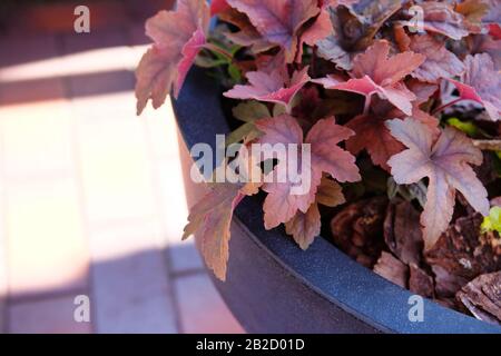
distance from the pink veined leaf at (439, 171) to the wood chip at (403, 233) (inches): 3.0
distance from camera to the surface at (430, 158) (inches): 27.4
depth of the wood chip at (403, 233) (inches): 29.5
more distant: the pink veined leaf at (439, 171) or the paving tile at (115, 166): paving tile
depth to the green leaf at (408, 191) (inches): 29.9
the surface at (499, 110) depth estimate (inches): 27.3
